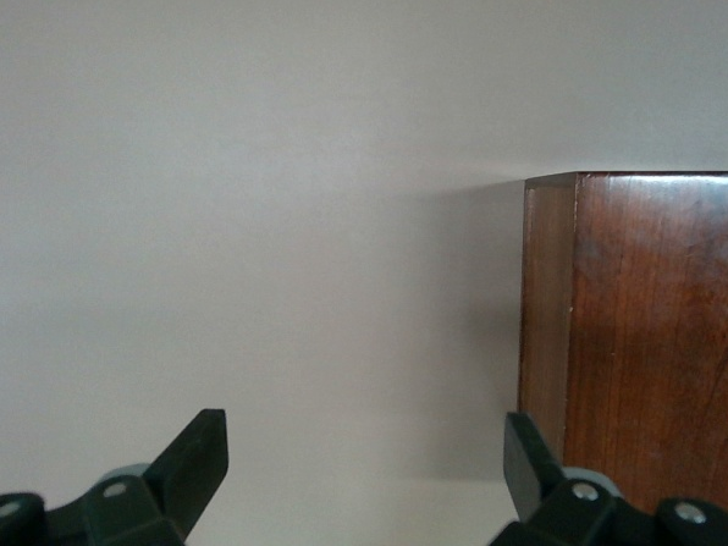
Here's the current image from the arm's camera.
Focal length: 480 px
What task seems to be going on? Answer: No clear task is visible; the open gripper isn't holding anything.
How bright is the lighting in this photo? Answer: Fairly dim and soft
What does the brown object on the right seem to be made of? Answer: Polished wood or wood veneer
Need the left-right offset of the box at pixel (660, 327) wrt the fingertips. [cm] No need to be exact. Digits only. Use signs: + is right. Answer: 23
